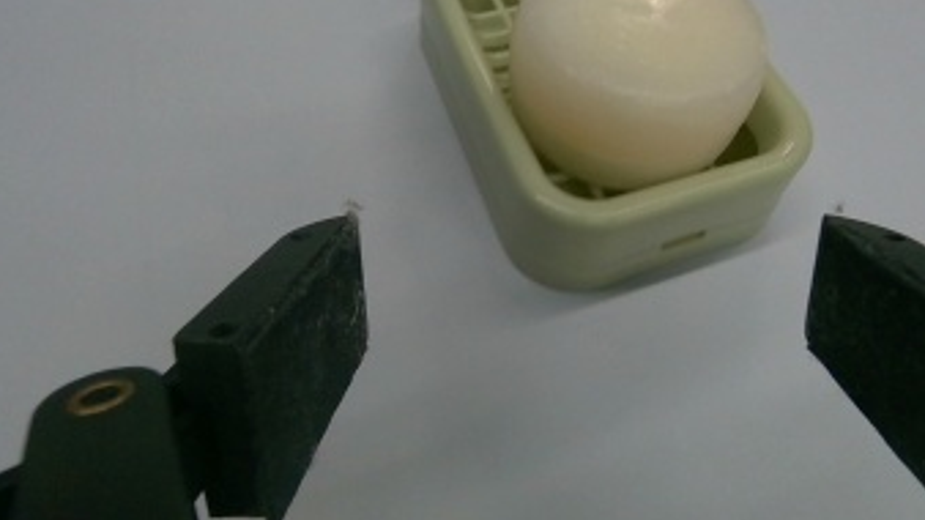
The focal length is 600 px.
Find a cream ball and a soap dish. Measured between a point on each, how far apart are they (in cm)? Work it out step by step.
Cream ball: pixel (636, 36), depth ≈ 14.1 cm
Soap dish: pixel (584, 236), depth ≈ 14.4 cm
Offset in the image plane ≈ 4.9 cm
Depth offset = 14.4 − 14.1 = 0.3 cm
Straight-line distance = √(offset in the image plane² + depth offset²) = √(4.9² + 0.3²) = 4.9 cm
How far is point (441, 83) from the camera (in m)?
0.191
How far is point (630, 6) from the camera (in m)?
0.144
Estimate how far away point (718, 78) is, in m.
0.142
